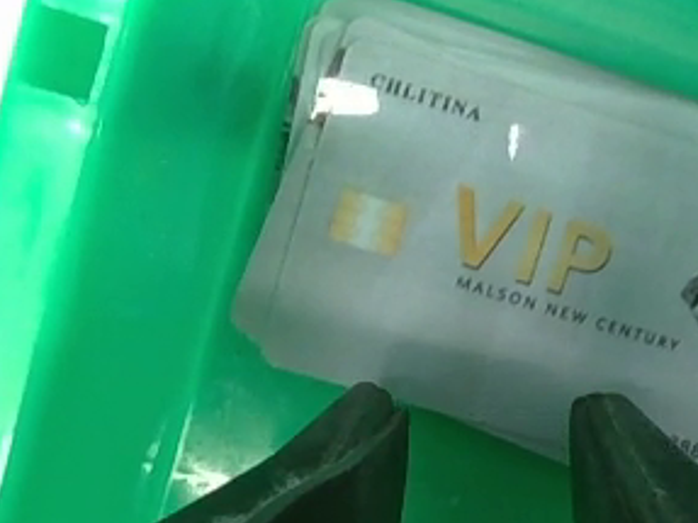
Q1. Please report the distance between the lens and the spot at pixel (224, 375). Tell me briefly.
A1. Looks like 6 inches.

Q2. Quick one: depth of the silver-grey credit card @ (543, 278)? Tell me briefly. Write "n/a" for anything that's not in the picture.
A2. Around 6 inches.

